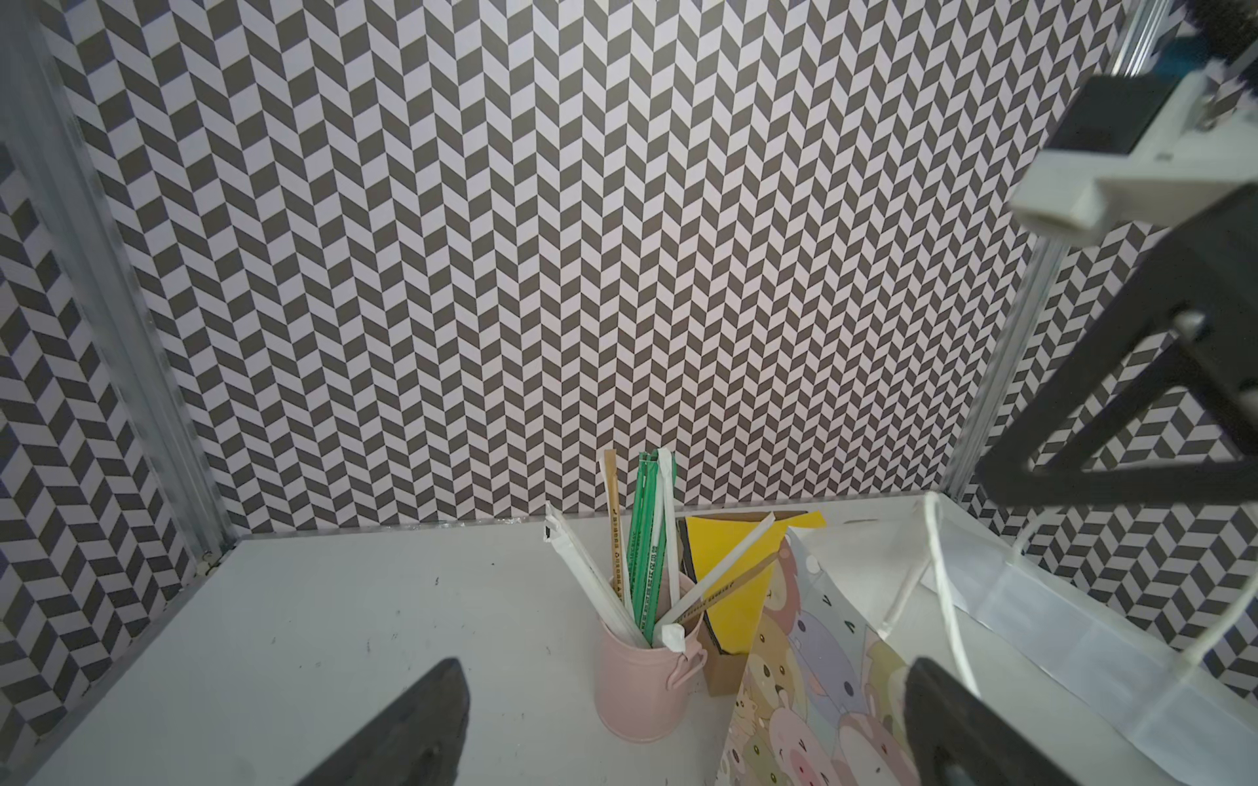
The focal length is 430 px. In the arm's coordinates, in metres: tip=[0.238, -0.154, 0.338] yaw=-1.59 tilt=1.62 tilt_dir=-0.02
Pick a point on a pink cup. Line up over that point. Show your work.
Pink cup: pixel (644, 678)
Where the gripper would land: below the image
Gap right in the image ≈ 0.008 m
Gap up in the image ≈ 0.192 m
Image right, in the arm's axes = (cos(yaw), sin(yaw)) = (cos(-1.59), sin(-1.59)) = (-0.019, -1.000)
Image up, in the arm's axes = (-sin(yaw), cos(yaw)) = (1.000, -0.019)
Move = gap right * image right + gap up * image up = 0.008 * (-0.019, -1.000) + 0.192 * (1.000, -0.019) = (0.192, -0.012) m
Goal = tip + move = (0.238, -0.154) + (0.192, -0.012) = (0.430, -0.166) m
Length of the move = sqrt(0.192^2 + (-0.012)^2) = 0.192 m
Lined up before moving (within 0.02 m)? 0.192 >= 0.02, so no
